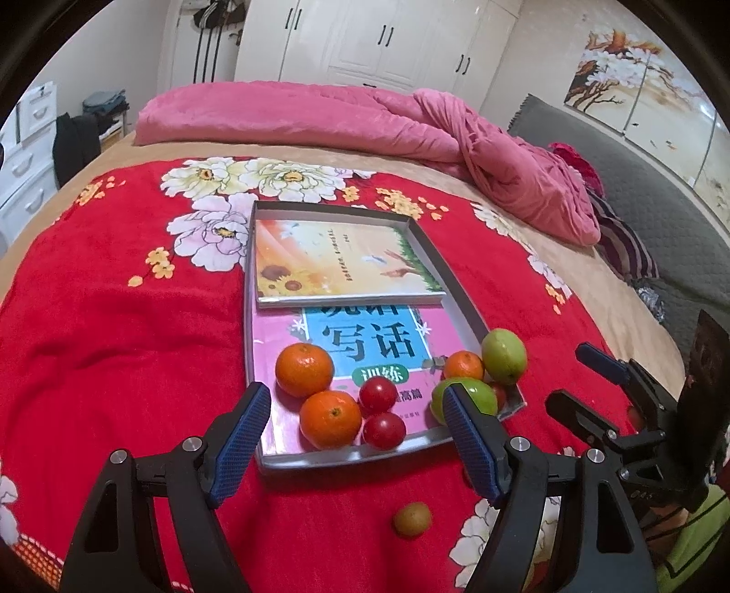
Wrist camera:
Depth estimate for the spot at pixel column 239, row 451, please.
Estimated at 8.0 cm.
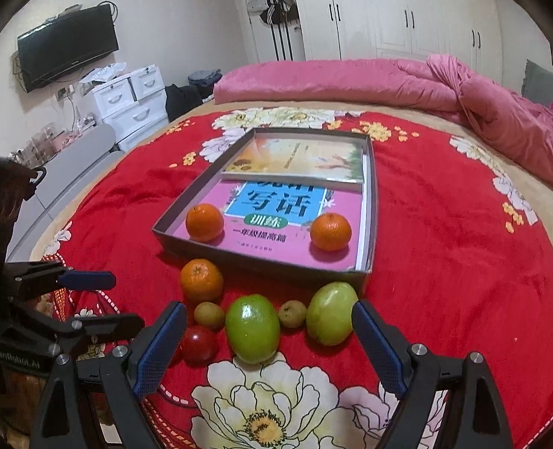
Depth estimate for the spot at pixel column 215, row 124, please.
Estimated at 52.4 cm.
